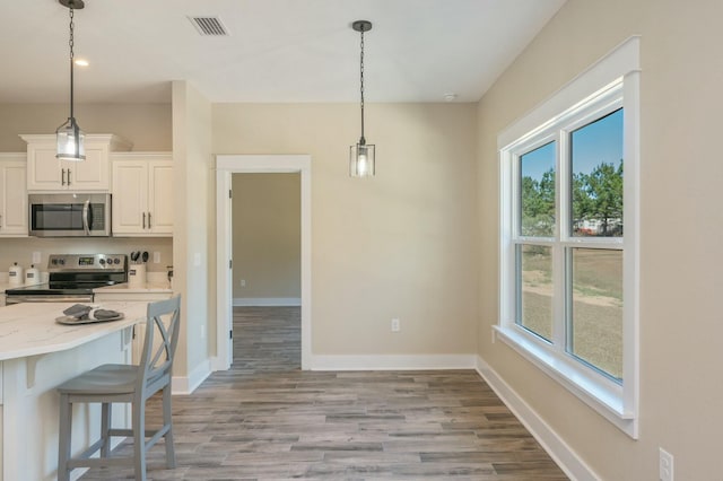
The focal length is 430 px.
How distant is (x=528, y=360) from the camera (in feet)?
10.3

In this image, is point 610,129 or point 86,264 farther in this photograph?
point 86,264

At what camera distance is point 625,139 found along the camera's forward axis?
197 centimetres

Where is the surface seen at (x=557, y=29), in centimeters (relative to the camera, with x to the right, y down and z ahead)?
(121, -131, 267)

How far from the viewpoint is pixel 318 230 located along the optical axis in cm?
450

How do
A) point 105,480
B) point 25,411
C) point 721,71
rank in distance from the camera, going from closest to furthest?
point 721,71, point 25,411, point 105,480

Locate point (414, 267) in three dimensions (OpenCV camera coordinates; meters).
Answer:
(0.55, 0.28, 4.53)

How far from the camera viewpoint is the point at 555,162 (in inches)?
113

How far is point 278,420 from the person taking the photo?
328cm

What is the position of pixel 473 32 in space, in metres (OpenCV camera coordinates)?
(0.77, -1.42, 2.95)

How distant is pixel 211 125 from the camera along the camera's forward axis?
4484 mm

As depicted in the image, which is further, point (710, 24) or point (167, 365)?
point (167, 365)

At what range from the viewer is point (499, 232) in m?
3.85

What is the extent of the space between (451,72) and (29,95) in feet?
13.3

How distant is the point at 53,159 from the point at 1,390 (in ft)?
9.49

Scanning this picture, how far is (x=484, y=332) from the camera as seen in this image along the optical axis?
4.30 meters

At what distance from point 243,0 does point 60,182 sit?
9.27ft

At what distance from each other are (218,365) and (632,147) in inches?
161

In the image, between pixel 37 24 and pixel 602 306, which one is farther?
pixel 37 24

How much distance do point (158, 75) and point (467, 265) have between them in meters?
3.42

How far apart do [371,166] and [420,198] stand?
1.61 meters

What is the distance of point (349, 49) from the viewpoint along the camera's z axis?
3.20 m

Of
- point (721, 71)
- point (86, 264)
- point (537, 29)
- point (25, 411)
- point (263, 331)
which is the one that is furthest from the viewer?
point (263, 331)
